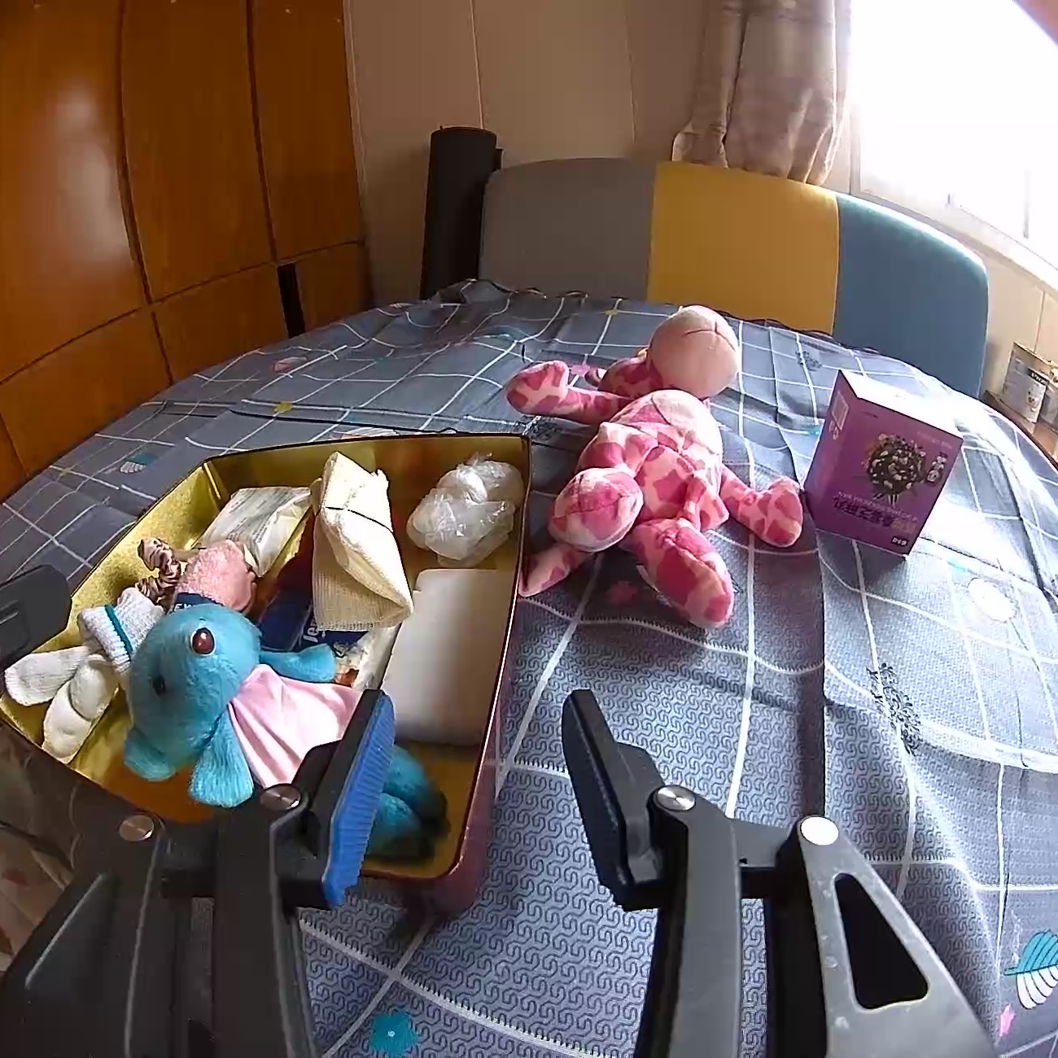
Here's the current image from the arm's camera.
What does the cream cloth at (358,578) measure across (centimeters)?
Roughly 4 cm.
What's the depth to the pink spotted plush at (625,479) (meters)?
Depth: 0.23 m.
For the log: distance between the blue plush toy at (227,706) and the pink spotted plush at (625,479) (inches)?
Just about 8 in.
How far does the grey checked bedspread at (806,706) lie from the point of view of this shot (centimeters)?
I'd say 21 cm.
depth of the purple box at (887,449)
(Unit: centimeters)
Looks like 26 cm.
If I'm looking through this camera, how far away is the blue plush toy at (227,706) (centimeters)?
It's roughly 17 cm from the lens.
